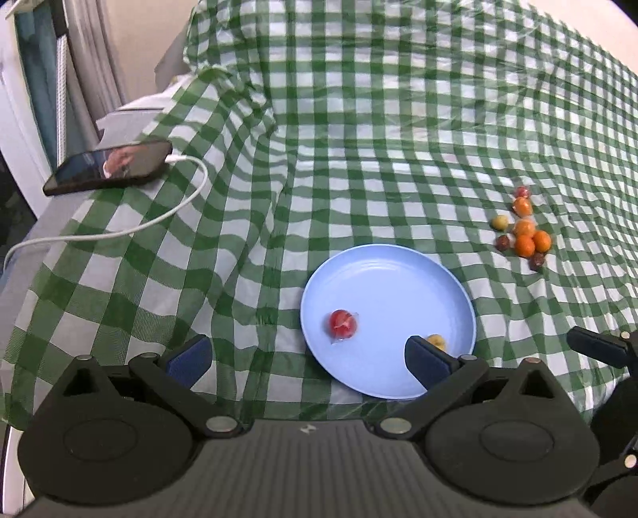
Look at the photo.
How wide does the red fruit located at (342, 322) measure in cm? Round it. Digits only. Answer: 3
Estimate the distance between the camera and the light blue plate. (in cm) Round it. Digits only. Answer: 35
